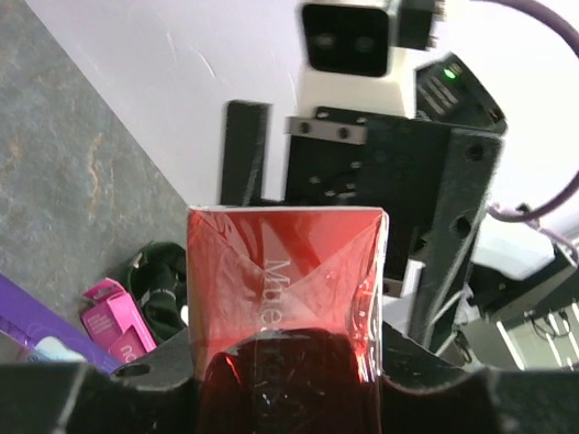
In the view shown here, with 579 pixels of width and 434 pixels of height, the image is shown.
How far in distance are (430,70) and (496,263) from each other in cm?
26.8

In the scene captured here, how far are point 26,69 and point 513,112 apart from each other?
2.487 feet

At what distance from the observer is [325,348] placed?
0.077 metres

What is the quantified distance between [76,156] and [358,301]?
21.99 inches

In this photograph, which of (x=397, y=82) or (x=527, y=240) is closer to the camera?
(x=397, y=82)

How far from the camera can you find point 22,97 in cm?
51.6

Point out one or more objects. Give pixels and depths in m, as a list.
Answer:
- box (285, 286): 0.080 m

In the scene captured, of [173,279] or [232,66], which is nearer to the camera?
[173,279]

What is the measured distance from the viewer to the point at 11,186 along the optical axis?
0.428 m

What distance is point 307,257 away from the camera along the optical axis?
8.2 cm

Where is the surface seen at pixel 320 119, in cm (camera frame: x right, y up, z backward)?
(1.6, 4.9, -21.9)

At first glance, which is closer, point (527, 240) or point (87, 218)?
point (527, 240)

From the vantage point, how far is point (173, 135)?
760 millimetres

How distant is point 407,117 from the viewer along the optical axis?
0.697 ft

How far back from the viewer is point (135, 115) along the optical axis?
29.24 inches

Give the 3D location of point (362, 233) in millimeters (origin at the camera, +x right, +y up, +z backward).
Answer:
(14, -3, -83)

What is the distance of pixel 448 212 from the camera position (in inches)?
7.20
